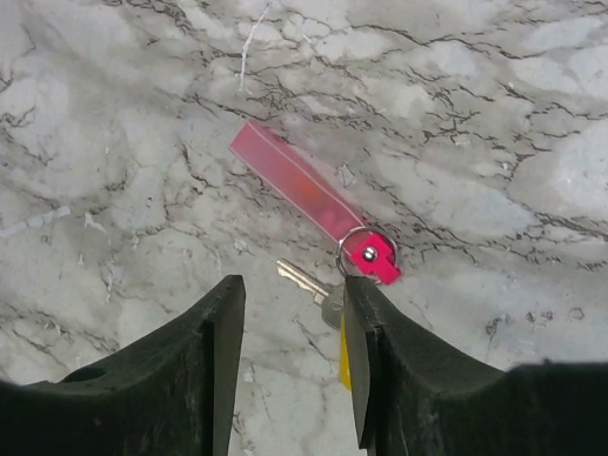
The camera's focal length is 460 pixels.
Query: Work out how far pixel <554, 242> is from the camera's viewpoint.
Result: 20.0 centimeters
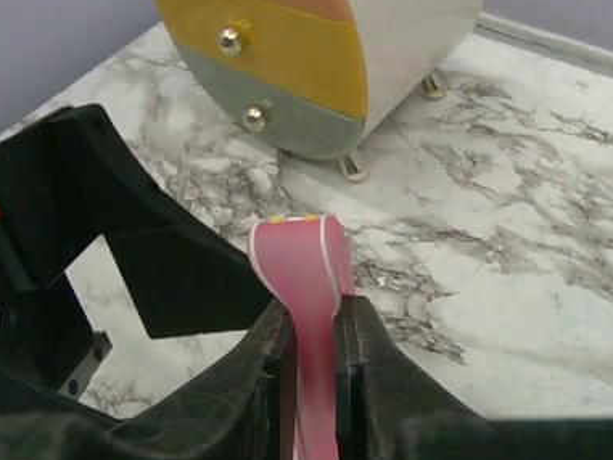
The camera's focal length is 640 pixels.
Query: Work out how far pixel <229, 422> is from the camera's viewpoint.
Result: 7.6 centimeters
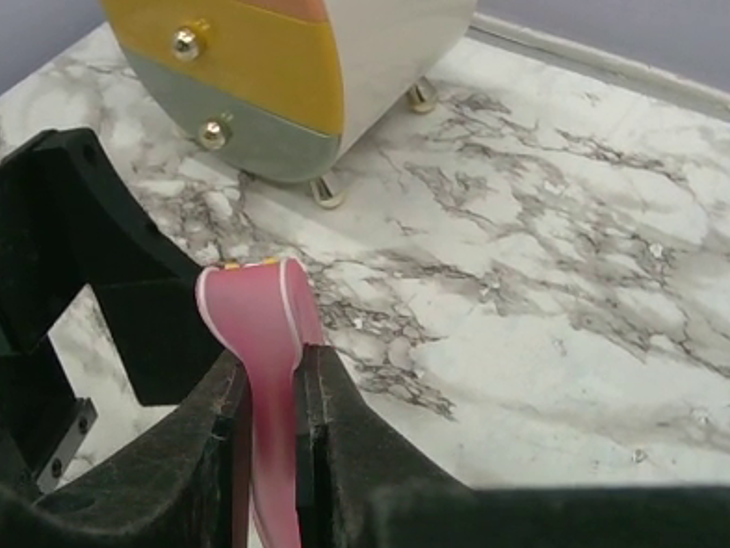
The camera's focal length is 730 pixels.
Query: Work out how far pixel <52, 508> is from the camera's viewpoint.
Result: 6.8 centimeters
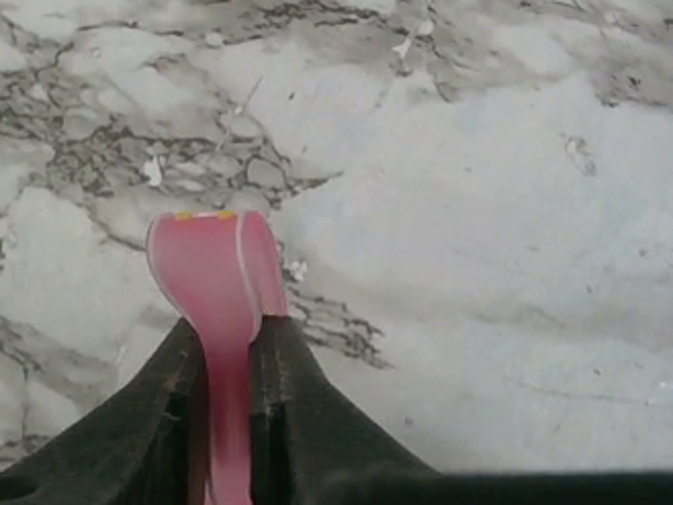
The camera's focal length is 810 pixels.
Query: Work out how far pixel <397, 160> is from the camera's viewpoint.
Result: 24.2 centimeters
